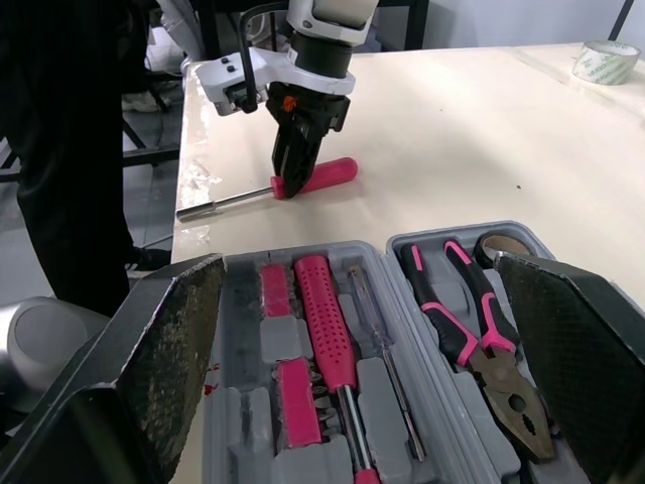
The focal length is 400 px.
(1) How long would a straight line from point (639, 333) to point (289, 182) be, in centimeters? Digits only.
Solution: 31
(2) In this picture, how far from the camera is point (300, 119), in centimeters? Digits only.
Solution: 32
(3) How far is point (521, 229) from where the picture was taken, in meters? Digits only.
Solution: 0.30
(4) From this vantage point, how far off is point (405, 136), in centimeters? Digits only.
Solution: 45
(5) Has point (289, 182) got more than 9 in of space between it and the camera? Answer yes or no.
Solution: Yes
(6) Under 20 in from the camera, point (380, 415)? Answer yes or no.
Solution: Yes
